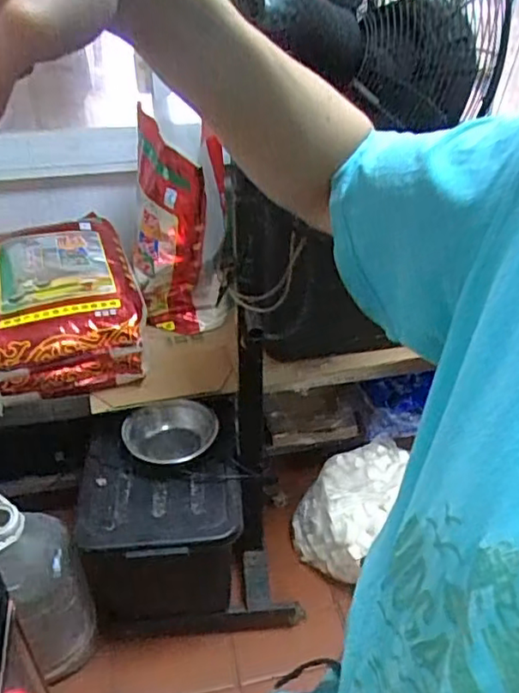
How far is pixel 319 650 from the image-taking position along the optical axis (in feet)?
4.915

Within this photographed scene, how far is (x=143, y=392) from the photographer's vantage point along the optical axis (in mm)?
1532

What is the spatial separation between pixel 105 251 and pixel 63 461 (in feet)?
2.005

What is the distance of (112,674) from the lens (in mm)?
1428

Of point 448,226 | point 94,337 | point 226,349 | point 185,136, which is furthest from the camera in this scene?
point 185,136

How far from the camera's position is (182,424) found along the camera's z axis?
4.985 feet

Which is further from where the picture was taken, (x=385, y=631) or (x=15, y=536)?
(x=15, y=536)

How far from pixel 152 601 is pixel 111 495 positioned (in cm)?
31.2

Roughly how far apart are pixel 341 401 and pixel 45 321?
895 mm

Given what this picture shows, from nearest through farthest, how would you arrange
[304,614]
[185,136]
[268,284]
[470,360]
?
[470,360], [268,284], [304,614], [185,136]

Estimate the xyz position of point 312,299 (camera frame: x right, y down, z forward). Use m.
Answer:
(0.109, -0.096, 1.248)

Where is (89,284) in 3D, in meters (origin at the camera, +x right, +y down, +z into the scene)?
(-0.411, -0.149, 1.487)

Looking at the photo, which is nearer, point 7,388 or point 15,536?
point 15,536

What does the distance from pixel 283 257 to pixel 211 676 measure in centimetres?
101.2

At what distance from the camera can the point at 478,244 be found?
31.0 centimetres

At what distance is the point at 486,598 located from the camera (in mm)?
223

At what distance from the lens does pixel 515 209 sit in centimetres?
28.7

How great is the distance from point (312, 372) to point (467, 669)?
1363mm

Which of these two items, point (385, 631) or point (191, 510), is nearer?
point (385, 631)

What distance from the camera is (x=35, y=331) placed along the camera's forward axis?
137.0 centimetres

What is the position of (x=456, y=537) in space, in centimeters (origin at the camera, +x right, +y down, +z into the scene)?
(8.4, 8.1, 25.6)

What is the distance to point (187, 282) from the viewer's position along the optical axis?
5.429 feet

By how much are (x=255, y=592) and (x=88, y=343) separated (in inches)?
29.21
